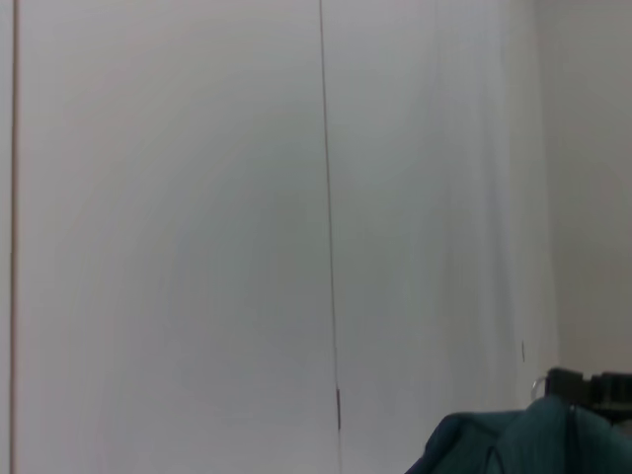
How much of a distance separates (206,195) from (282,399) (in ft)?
0.719

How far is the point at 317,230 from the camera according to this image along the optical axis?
2.218 feet

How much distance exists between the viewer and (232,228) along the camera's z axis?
55.5 cm

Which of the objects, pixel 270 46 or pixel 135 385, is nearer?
pixel 135 385

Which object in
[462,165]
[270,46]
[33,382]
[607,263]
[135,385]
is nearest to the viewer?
[33,382]

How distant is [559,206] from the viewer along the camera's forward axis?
165.4 centimetres

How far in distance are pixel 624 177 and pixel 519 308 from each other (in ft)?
1.801

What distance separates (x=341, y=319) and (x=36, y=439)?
385mm

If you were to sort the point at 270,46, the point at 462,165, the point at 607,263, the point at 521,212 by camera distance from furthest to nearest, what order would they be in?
the point at 607,263
the point at 521,212
the point at 462,165
the point at 270,46

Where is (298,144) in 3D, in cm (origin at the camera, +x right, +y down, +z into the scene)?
(-1.2, -10.4, 65.9)

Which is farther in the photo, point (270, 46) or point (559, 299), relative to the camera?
point (559, 299)

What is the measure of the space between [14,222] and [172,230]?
0.134 meters

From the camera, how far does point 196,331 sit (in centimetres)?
50.5

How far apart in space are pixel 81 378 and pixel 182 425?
4.13 inches

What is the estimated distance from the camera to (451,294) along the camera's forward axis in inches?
39.18

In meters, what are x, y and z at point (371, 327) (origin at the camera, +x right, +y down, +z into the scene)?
(0.079, 0.111, 0.763)

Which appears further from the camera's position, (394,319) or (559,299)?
(559,299)

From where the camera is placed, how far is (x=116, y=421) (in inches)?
17.01

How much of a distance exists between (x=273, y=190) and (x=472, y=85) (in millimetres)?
704

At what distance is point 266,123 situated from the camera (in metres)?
0.613

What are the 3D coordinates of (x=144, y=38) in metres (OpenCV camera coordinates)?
(-0.133, -0.163, 0.489)

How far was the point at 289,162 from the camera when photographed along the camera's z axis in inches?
25.24

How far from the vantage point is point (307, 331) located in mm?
644
